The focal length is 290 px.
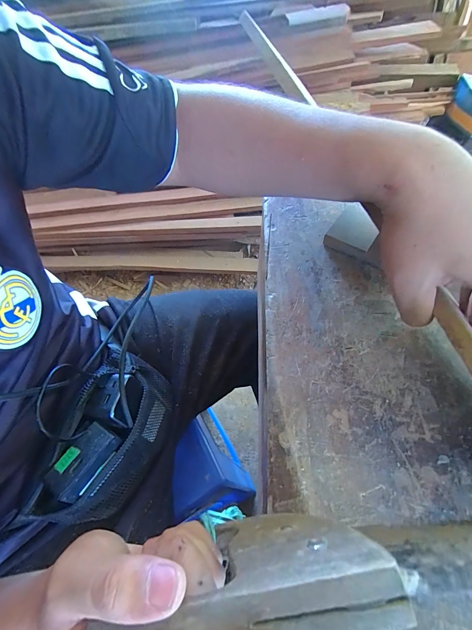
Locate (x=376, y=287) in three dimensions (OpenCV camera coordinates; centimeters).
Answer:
(16.6, -3.2, 33.7)

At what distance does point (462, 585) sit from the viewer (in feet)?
0.668

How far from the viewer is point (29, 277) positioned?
0.229m

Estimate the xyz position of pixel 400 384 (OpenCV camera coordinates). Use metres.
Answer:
(0.160, 0.067, 0.279)

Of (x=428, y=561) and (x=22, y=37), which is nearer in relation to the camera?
(x=22, y=37)

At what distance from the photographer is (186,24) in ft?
4.708

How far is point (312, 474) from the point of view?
24.3 cm

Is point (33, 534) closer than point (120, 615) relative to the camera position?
No

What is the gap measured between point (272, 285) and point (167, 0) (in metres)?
1.814

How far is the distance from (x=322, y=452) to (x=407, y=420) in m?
0.085

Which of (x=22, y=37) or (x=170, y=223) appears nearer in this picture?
(x=22, y=37)

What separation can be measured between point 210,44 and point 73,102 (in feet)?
5.569

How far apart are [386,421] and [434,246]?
0.166 m

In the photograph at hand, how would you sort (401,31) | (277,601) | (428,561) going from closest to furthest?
(277,601)
(428,561)
(401,31)

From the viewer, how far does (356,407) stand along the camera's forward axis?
270 millimetres

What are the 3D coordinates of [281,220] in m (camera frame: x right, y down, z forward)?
(0.064, -0.134, 0.404)

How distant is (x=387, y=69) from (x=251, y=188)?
5.885 ft

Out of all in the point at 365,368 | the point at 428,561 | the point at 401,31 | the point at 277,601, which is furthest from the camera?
the point at 401,31

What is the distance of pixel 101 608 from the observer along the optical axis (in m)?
0.118

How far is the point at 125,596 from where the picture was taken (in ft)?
0.388

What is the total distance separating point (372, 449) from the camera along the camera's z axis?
0.251 meters

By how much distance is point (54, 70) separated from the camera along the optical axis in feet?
0.670

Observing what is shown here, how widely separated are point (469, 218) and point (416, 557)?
23.9cm
